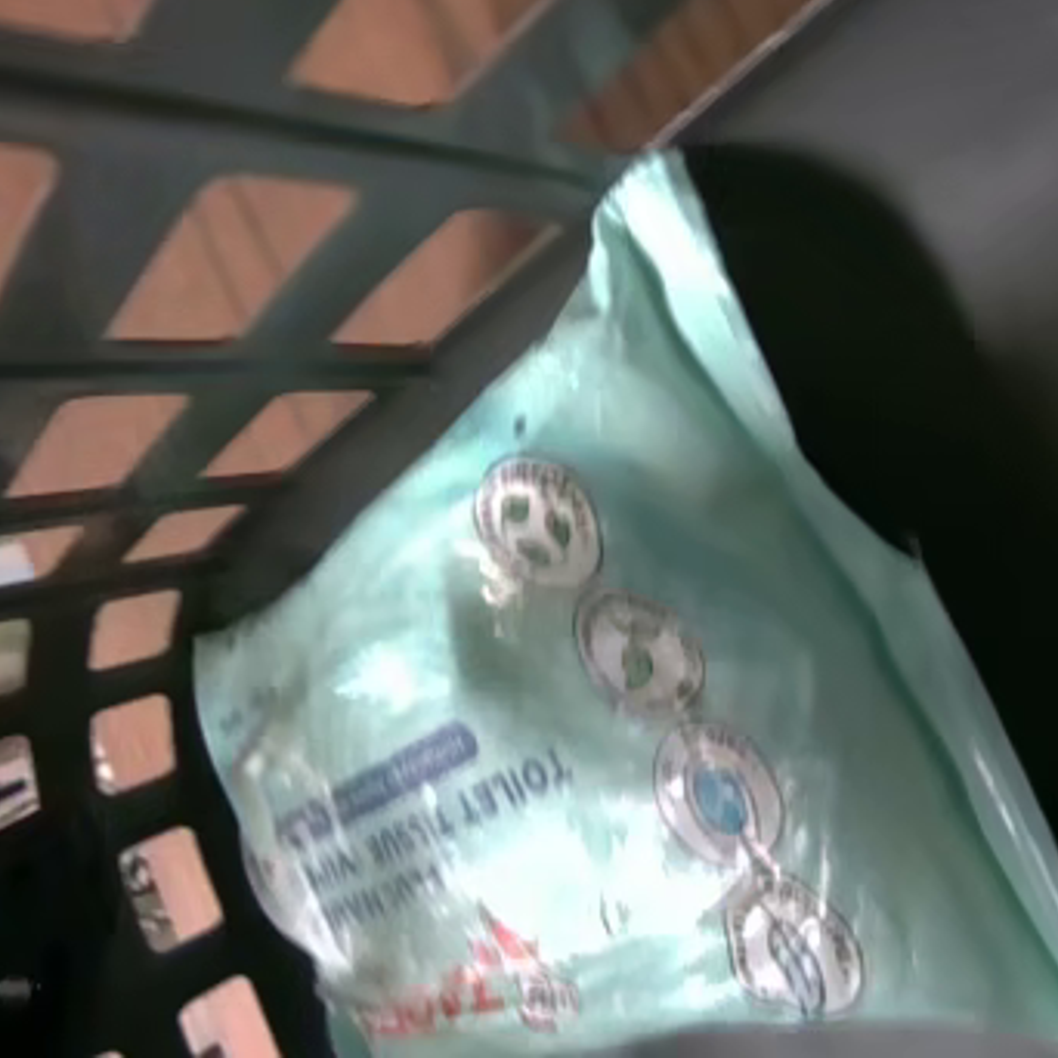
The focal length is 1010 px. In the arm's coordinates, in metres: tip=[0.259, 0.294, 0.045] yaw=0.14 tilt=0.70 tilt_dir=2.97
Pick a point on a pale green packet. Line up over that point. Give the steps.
Pale green packet: pixel (629, 793)
Spot straight below the gripper: (600, 839)
Error right in the image ≈ 0.003 m
Error up in the image ≈ 0.006 m
Image right, in the arm's axes = (cos(yaw), sin(yaw)) = (cos(0.14), sin(0.14)) = (0.990, 0.140)
Image up, in the arm's axes = (-sin(yaw), cos(yaw)) = (-0.140, 0.990)
Move = error right × image right + error up × image up = 0.003 × (0.990, 0.140) + 0.006 × (-0.140, 0.990) = (0.002, 0.006) m
Target = tip + move = (0.259, 0.294) + (0.002, 0.006) = (0.261, 0.300) m
Length of the move = √(0.002² + 0.006²) = 0.006 m
Lined up before moving (within 0.02 m)? 0.006 < 0.02, so yes
